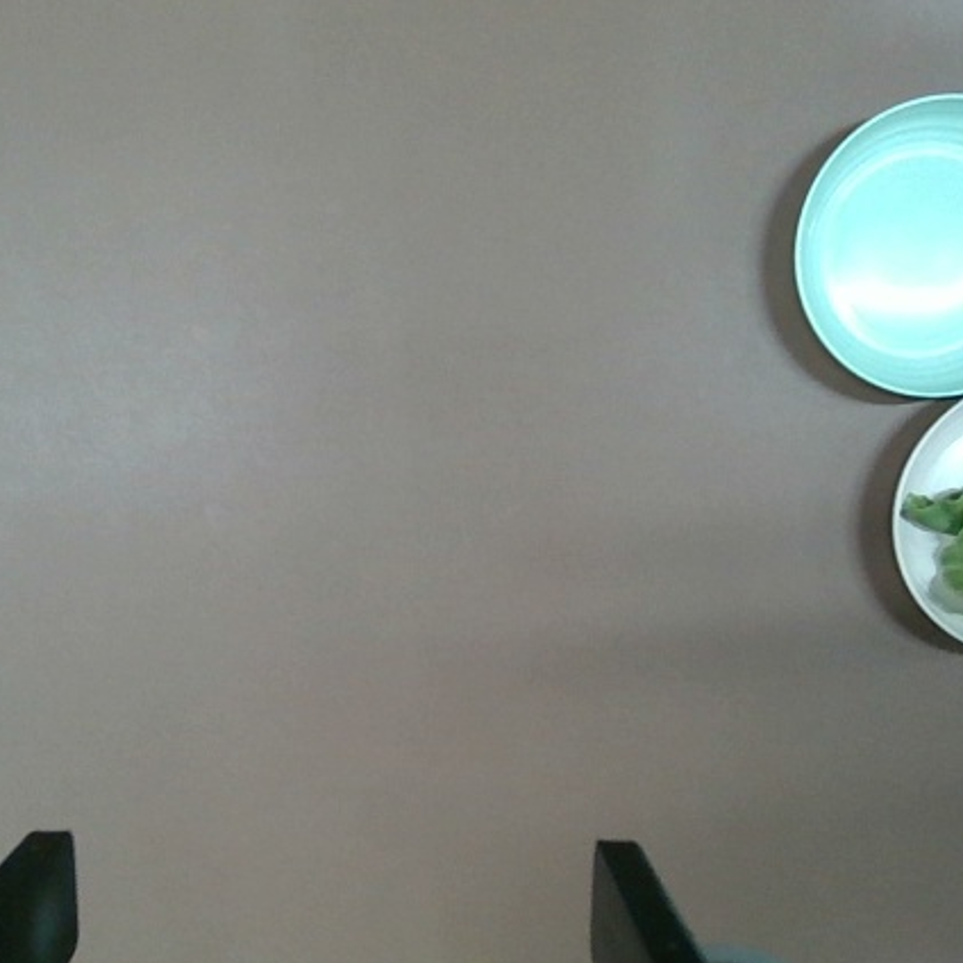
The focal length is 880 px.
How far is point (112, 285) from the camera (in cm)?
62.3
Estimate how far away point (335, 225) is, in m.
0.62
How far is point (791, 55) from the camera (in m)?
0.60
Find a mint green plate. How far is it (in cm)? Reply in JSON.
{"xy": [945, 216], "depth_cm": 60.6}
